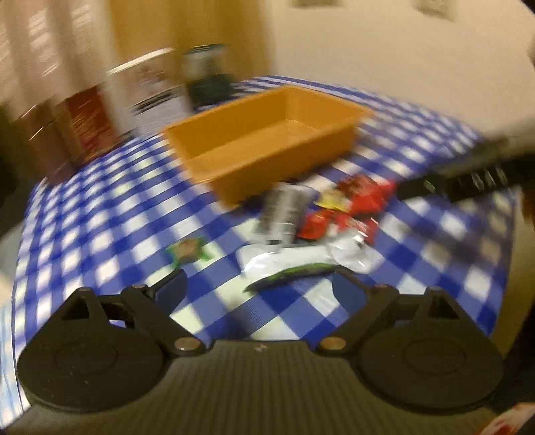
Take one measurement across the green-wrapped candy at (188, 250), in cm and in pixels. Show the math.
Real span ≈ 3.8 cm
Edge pixels: (169, 255), (204, 246)
Apparent span = √((204 - 169)² + (255 - 246)²) = 36 px
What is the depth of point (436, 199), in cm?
25.3
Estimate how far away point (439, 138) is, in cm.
36.3
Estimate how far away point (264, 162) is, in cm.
27.0
